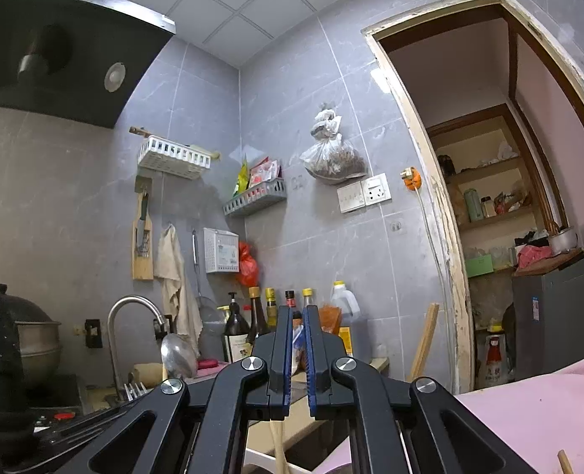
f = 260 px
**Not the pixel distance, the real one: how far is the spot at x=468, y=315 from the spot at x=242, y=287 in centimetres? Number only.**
79.4

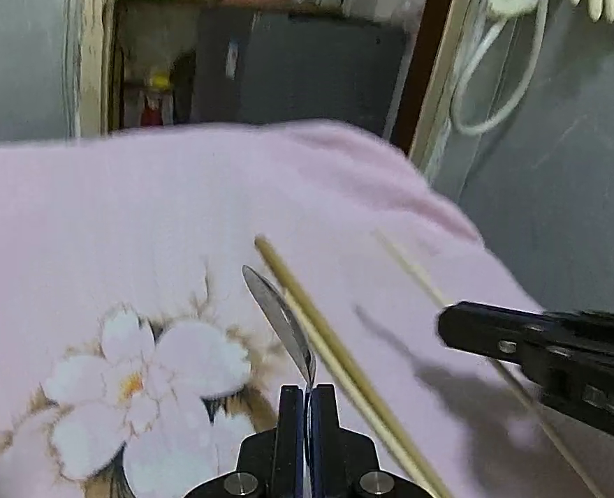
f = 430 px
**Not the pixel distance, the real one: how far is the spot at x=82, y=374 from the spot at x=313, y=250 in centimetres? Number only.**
17.2

